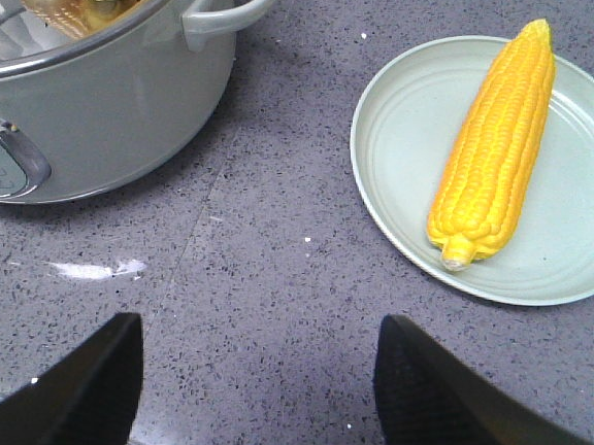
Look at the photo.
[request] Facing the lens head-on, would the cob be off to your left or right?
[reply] left
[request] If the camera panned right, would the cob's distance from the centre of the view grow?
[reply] no
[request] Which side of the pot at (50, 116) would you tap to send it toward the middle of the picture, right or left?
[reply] left
